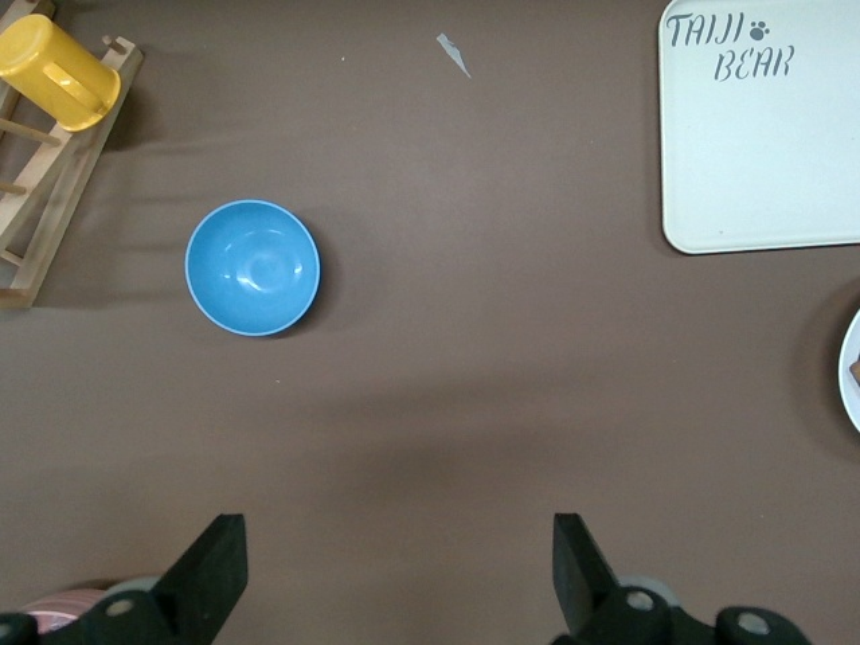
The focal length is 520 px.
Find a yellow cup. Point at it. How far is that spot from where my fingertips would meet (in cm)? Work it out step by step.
Where the fingertips would meet: at (401, 525), depth ≈ 16.4 cm
Yellow cup: at (46, 66), depth ≈ 44.6 cm
Ahead = object depth - fingertip depth = 44.6 - 16.4 = 28.2 cm
Right of the fingertips ≈ -32.4 cm
Down from the fingertips ≈ -28.8 cm
Total distance = sqrt(ahead^2 + right^2 + down^2) = sqrt(28.2^2 + (-32.4)^2 + (-28.8)^2) = 51.7 cm
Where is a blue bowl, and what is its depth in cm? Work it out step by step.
Location: (251, 258)
Edge pixels: (253, 200), (253, 335)
Size in the image = 335 - 200 = 135 px
Real size ≈ 13.4 cm
Distance from the camera = focal length * real size / size in the image = 520 * 13.4 / 135 = 51.6 cm
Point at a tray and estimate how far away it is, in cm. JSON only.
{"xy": [759, 86], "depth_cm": 54.0}
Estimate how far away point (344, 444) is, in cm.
58.0
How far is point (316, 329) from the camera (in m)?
0.568
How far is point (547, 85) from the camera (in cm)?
54.1
